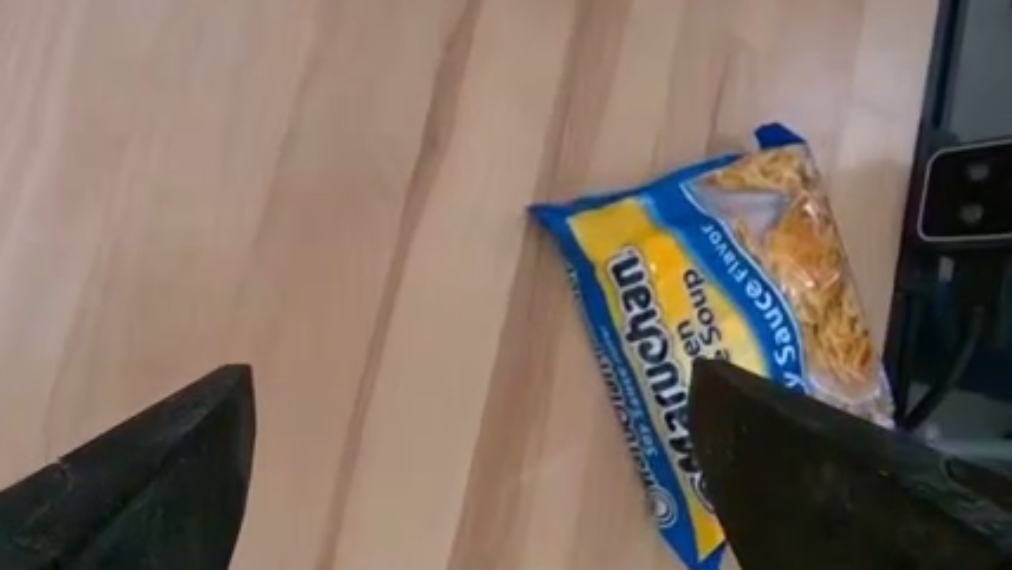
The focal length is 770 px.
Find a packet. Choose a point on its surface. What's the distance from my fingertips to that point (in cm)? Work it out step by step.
Where the fingertips would meet: at (482, 396), depth ≈ 11.0 cm
Packet: at (705, 254), depth ≈ 27.6 cm
Ahead = object depth − fingertip depth = 27.6 − 11.0 = 16.6 cm
Right of the fingertips ≈ 9.6 cm
Down from the fingertips ≈ -2.2 cm
Straight-line distance = √(ahead² + right² + down²) = √(16.6² + 9.6² + (-2.2)²) = 19.3 cm
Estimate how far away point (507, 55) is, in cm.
28.5
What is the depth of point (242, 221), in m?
0.251
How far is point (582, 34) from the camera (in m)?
0.297
